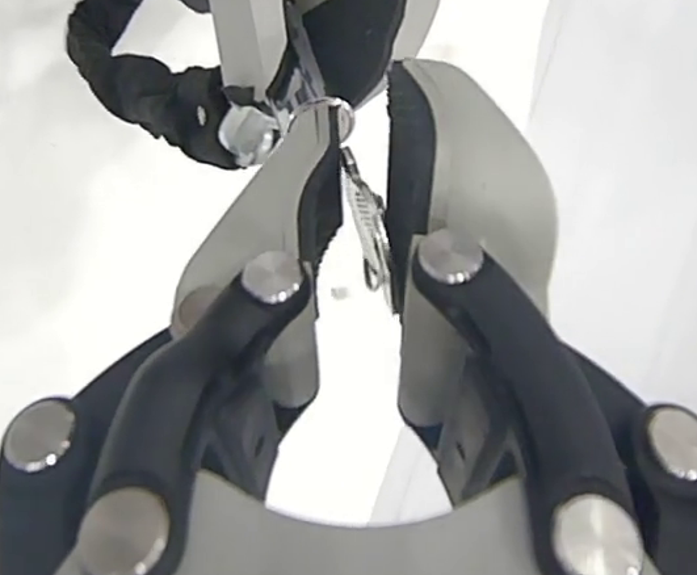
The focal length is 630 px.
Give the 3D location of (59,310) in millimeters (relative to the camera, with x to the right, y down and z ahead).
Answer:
(-201, 14, 460)

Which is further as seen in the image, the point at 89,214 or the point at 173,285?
the point at 173,285

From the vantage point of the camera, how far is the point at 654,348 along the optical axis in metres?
2.03

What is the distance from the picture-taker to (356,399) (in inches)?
24.78

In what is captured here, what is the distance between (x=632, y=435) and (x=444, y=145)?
0.05m

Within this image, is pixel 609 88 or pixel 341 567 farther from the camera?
pixel 609 88

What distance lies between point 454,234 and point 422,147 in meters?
0.02

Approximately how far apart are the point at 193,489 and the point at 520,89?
52.4 centimetres

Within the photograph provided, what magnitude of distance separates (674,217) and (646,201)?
0.551 ft

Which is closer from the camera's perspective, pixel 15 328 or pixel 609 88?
pixel 15 328

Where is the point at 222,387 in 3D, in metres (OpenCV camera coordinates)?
(-0.015, 0.011, 0.080)

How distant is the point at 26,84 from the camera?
383 millimetres

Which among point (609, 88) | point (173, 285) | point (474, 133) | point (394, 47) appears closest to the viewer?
point (474, 133)

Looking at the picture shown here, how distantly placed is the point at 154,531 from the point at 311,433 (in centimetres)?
56.3

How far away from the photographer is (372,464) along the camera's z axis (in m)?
0.68

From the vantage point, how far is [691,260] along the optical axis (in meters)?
1.98

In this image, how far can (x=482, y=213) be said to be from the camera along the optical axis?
0.323ft

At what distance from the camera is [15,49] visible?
1.215 ft

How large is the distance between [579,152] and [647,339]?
2.496ft

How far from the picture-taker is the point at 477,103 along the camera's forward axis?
10.4 cm

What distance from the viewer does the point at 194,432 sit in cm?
7.6

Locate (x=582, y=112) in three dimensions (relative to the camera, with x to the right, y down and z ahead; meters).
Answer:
(0.572, -0.419, 1.481)

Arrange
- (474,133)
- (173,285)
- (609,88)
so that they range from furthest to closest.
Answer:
(609,88)
(173,285)
(474,133)
